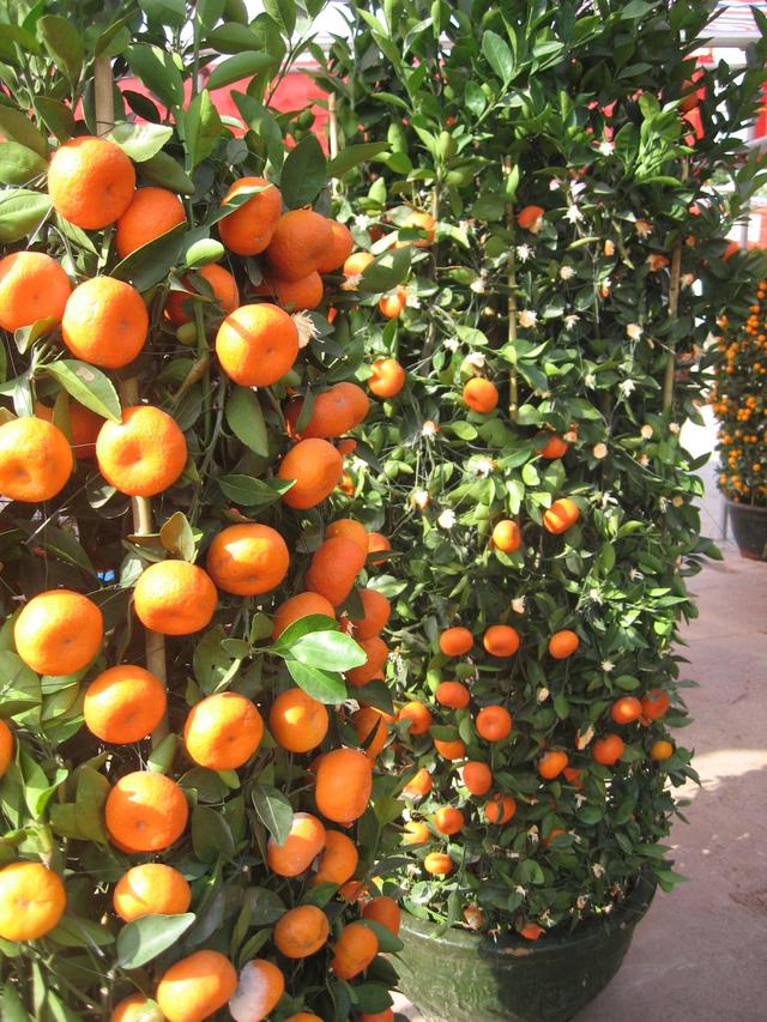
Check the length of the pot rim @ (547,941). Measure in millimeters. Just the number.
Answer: 334
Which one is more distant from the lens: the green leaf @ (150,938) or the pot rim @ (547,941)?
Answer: pot rim
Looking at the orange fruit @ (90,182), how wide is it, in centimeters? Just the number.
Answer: 5
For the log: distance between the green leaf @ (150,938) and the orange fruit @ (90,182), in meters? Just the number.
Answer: 0.46
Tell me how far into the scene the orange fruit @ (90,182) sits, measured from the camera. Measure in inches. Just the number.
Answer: 32
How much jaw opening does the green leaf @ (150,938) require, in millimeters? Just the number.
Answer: 25
